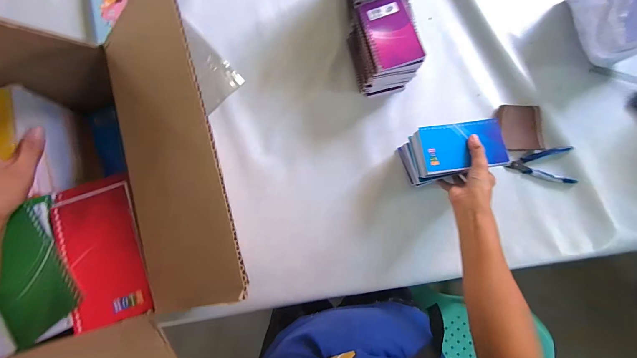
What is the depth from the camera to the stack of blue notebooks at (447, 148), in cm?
53.0
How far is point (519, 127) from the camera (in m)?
0.556
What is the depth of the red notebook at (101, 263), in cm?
29.4
